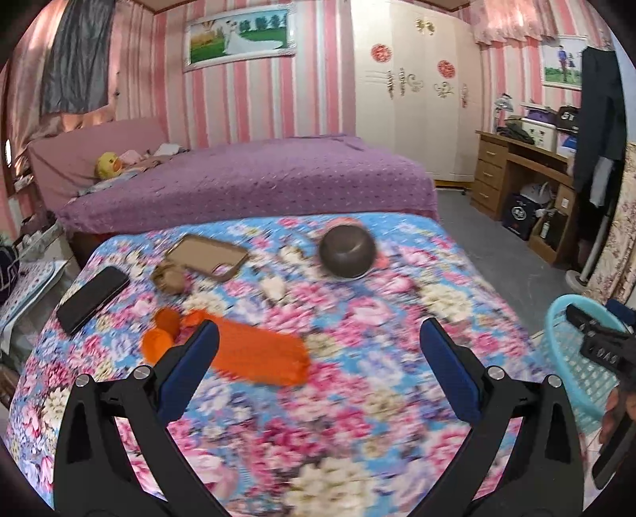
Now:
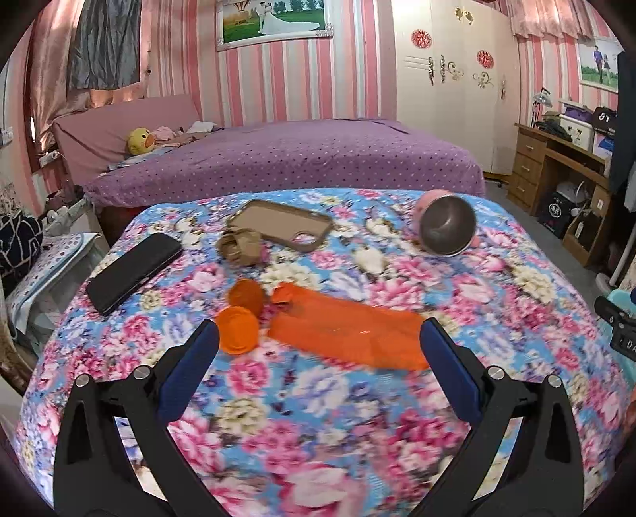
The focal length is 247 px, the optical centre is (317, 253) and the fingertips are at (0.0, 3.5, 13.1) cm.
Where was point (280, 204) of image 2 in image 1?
[208, 238]
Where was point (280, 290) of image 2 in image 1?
[191, 316]
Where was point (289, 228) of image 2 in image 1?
[211, 260]
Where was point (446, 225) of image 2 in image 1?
[343, 253]
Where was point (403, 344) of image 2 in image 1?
[281, 363]
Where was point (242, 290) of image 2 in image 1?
[161, 316]
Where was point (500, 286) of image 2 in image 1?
[401, 307]
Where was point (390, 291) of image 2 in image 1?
[284, 316]
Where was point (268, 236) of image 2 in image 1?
[194, 268]
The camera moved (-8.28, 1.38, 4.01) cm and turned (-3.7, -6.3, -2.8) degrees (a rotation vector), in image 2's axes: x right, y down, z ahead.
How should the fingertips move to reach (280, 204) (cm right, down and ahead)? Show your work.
Match in image 1: (208, 238)
Lens distortion: too large to triangulate
Estimated depth: about 36.4 cm
Right of the camera: about -5.6 cm
Down from the camera: about -7.4 cm
From the fingertips = (right, down, depth) - fingertips = (-5.6, -7.4, 36.4) - (0.0, 3.5, 13.1) = (-5.6, -10.9, 23.3) cm
Between the fingers? no
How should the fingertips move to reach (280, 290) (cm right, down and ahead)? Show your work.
Match in image 1: (191, 316)
Lens distortion: too large to triangulate
Estimated depth: about 22.3 cm
Right of the camera = (x - centre x) * depth / focal length = (280 - 317) * 22.3 / 247 = -3.3 cm
Down from the camera = (y - centre y) * depth / focal length = (290 - 253) * 22.3 / 247 = 3.3 cm
From the fingertips = (right, down, depth) - fingertips = (-3.3, 3.3, 22.3) - (0.0, 3.5, 13.1) = (-3.3, -0.2, 9.2) cm
Between the fingers? no
